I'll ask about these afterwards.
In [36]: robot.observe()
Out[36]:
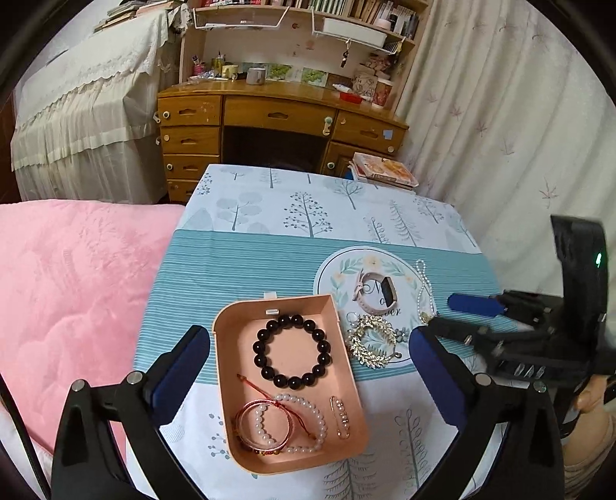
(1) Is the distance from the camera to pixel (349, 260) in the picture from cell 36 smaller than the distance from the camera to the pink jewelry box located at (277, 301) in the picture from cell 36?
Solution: No
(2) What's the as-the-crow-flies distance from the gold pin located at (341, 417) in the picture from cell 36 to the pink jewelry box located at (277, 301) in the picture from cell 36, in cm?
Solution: Around 15 cm
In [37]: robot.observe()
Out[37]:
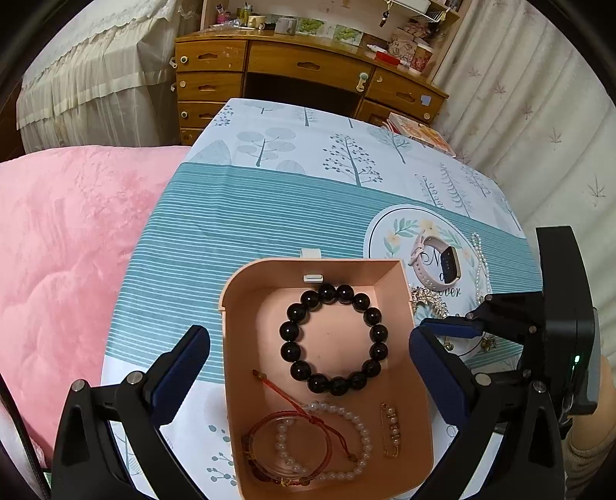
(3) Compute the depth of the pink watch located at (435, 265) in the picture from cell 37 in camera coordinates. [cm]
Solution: Around 25 cm
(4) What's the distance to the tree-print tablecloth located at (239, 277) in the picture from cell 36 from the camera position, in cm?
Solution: Around 31 cm
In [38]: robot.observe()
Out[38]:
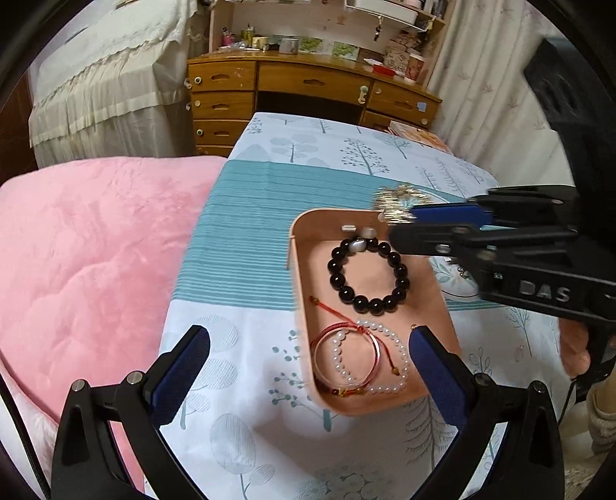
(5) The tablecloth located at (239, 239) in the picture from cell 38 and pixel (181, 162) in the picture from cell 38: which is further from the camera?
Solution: Pixel (181, 162) in the picture from cell 38
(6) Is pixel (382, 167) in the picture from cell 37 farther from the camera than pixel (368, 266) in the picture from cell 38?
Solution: Yes
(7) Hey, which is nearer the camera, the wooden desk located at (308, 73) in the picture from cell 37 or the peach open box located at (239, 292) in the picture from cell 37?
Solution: The peach open box
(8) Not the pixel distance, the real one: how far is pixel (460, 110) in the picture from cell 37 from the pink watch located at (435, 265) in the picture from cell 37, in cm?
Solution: Around 91 cm
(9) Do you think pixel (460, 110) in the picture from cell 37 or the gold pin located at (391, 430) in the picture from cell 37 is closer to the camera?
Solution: The gold pin located at (391, 430) in the picture from cell 37
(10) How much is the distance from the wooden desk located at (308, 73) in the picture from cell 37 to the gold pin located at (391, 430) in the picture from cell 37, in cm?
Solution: Around 105 cm
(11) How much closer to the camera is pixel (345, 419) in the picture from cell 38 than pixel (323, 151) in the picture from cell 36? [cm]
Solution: 90 cm
